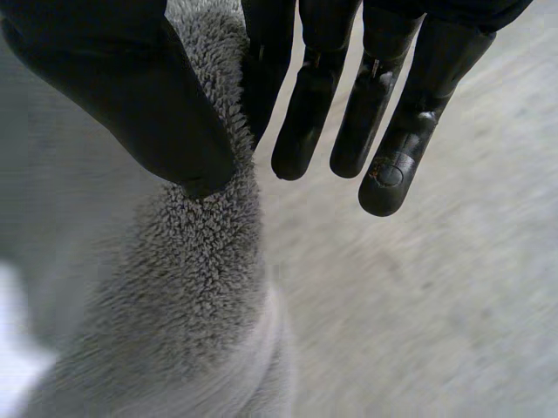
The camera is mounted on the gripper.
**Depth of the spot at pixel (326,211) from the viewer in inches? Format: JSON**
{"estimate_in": 24.5}

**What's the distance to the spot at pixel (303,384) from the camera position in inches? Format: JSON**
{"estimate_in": 21.9}

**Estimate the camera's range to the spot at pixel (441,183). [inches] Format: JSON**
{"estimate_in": 24.8}

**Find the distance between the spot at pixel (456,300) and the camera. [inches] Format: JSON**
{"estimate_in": 22.8}

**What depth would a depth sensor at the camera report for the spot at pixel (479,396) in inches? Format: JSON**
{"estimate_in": 21.4}

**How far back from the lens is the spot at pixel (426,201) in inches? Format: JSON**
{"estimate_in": 24.5}

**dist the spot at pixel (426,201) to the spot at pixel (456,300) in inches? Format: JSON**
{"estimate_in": 7.0}

